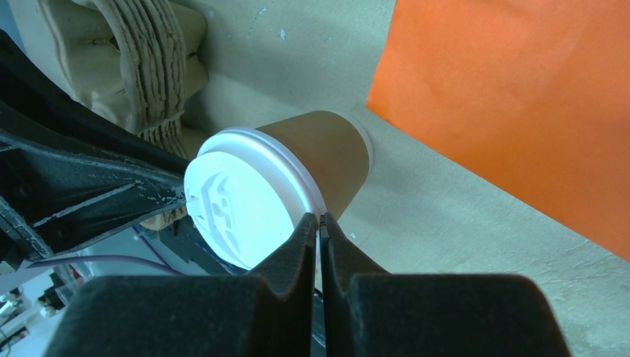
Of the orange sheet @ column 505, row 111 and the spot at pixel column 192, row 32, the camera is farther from the spot at pixel column 192, row 32.
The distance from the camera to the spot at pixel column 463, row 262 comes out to 8.9 inches.
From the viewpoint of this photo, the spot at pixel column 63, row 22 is 9.2 inches away.
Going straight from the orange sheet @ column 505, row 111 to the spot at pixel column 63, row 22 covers 11.6 inches.
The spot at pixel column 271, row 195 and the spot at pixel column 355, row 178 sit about 2.8 inches from each other.
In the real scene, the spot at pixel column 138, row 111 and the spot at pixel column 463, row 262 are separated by 9.9 inches, point to point.
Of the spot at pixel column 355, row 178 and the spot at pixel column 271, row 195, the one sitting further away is the spot at pixel column 355, row 178.
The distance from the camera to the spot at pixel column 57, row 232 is 6.7 inches.
